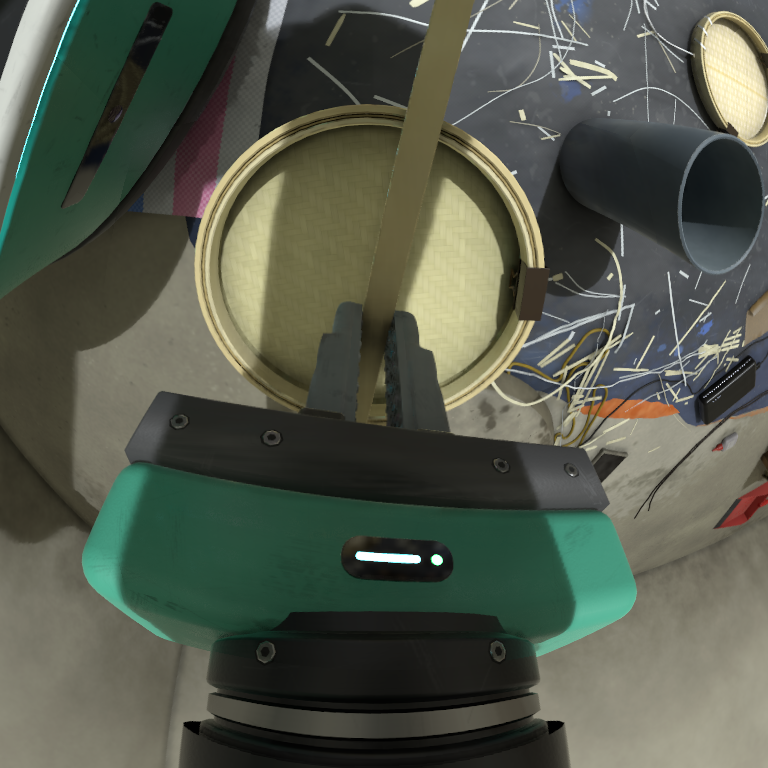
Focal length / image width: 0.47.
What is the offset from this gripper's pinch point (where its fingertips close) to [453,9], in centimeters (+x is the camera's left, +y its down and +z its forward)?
(-2.8, -9.9, -8.9)

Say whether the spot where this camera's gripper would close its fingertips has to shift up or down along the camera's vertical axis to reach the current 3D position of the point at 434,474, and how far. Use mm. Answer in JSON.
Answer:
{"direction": "down", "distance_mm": 45}

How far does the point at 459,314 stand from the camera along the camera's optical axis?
218 mm

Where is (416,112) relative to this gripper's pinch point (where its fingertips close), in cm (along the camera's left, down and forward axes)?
(-1.6, -6.6, -6.3)

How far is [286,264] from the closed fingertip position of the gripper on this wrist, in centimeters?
7.6

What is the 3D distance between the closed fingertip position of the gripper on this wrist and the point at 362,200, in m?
0.07

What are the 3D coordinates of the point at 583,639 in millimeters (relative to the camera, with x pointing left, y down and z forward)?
(-783, 1002, 1030)

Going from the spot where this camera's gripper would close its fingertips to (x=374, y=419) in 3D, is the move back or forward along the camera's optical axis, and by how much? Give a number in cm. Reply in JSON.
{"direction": "forward", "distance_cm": 7.8}

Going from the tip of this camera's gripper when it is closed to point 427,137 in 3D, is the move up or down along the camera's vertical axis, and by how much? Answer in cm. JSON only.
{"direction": "up", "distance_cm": 5.9}

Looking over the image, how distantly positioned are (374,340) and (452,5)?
0.460ft

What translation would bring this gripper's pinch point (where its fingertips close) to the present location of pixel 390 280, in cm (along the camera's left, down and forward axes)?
(-0.7, -1.5, -2.2)

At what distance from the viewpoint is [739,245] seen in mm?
178

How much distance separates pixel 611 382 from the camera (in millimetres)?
496

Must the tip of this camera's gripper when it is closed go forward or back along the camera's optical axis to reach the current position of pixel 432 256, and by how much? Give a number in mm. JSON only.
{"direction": "forward", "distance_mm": 32}

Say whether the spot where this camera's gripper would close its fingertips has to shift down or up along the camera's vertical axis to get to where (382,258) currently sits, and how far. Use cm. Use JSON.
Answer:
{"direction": "up", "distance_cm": 2.2}

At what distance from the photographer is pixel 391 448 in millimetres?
76

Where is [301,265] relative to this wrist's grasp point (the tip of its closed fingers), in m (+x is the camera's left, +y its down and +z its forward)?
(0.043, -0.042, 0.036)

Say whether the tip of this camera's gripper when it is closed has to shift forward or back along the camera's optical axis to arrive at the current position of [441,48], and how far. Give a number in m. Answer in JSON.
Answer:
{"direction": "back", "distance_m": 0.078}
